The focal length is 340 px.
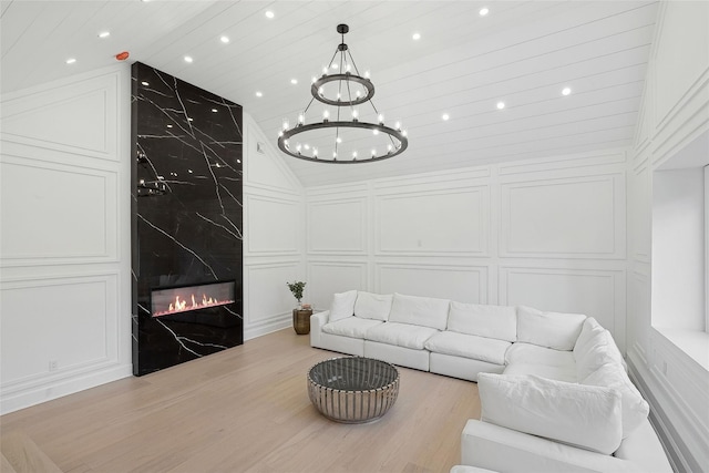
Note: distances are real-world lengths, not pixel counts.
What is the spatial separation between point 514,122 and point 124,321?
17.8 feet

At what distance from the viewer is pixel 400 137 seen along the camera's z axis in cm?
300

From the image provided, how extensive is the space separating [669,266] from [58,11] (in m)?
5.27

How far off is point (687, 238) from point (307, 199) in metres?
5.60

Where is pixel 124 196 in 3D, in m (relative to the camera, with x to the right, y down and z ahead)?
(-2.79, -0.48, 4.16)

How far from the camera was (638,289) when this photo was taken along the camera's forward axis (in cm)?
378

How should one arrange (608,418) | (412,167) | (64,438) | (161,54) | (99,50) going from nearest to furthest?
(608,418)
(64,438)
(99,50)
(161,54)
(412,167)

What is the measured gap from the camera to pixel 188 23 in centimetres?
352

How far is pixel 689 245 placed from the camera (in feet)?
9.92

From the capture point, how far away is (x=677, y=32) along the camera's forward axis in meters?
2.49

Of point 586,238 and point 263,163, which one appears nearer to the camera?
point 586,238

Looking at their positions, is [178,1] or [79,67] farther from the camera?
[79,67]

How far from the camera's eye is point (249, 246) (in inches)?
227

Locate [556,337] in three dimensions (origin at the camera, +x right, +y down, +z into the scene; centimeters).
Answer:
(227, 113, 385)

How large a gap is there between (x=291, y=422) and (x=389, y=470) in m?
1.01

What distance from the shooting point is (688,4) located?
2297 mm

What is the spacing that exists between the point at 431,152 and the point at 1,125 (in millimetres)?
4925

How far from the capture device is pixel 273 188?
6.24m

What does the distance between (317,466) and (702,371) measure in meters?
2.52

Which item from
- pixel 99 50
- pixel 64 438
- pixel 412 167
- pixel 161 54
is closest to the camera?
pixel 64 438

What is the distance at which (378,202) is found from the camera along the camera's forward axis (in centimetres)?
620

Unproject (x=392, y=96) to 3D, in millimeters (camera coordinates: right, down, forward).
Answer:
(505, -1843, 4535)

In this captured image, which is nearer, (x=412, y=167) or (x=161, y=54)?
(x=161, y=54)
